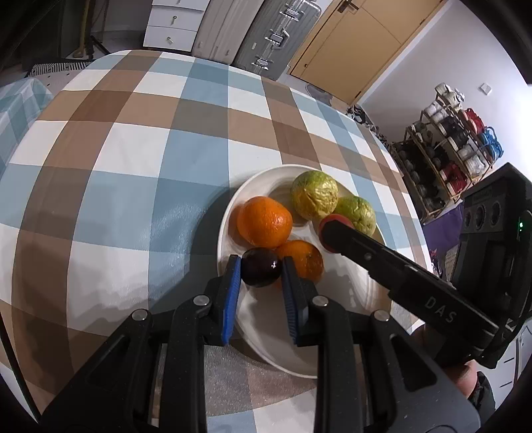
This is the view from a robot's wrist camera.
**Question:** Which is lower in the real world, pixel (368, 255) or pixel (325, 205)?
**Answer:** Pixel (325, 205)

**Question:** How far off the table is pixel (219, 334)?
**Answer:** Roughly 68 mm

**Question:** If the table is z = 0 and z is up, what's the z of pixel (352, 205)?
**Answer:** Roughly 44 mm

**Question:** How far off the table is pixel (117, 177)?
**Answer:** Roughly 0 mm

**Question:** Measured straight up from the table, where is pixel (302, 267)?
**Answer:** Roughly 35 mm

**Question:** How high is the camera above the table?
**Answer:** Roughly 149 mm

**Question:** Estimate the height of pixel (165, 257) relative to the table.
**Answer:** Roughly 0 mm

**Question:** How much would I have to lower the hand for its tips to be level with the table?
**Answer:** Roughly 31 mm

